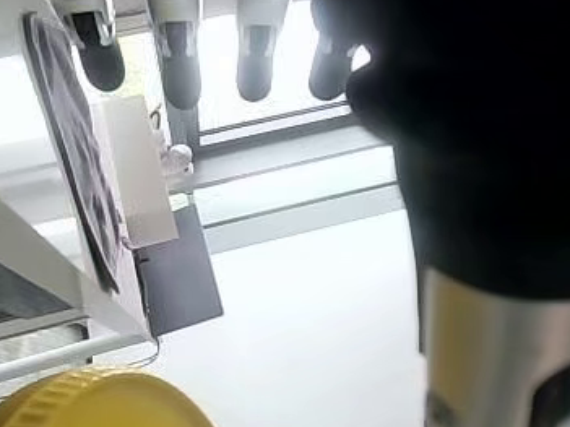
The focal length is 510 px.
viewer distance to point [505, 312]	6.8cm
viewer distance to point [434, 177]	6.2cm
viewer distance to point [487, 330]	7.1cm
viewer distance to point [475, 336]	7.3cm
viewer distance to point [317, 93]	16.7cm
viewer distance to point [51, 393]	19.8cm
